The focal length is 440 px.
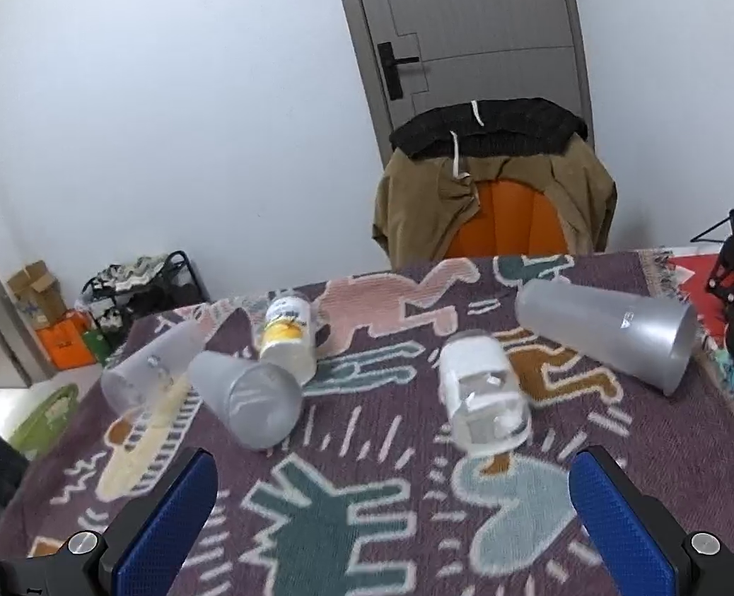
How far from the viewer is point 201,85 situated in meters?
1.597

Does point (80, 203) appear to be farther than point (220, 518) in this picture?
Yes

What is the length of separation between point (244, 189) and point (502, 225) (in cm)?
119.9

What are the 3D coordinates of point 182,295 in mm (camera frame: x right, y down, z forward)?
(-880, -20, 1954)

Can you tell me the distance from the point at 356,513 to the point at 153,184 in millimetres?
1953

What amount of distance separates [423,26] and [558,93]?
1.950ft

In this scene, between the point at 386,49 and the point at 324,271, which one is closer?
the point at 386,49

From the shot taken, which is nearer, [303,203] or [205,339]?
[205,339]

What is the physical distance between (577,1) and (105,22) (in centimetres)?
199.5

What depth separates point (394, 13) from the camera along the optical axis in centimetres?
139.4

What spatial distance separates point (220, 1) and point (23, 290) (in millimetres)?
1985

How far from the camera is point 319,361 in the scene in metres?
0.509

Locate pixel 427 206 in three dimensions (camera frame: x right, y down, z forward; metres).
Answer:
(0.150, -0.231, 1.071)

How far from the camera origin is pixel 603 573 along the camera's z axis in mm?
213

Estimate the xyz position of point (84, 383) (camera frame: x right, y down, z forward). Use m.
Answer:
(-1.672, 0.469, 2.141)

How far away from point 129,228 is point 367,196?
122.2 cm

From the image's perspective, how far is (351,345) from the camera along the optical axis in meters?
0.522

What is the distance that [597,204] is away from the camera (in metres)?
0.906

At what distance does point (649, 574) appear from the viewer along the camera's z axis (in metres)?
0.057

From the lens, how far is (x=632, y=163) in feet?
4.051

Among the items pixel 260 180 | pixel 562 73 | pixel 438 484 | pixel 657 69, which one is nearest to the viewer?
pixel 438 484

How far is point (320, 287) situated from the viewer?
58.4 cm

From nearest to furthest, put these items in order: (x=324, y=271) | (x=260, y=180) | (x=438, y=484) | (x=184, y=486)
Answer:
(x=184, y=486) < (x=438, y=484) < (x=260, y=180) < (x=324, y=271)
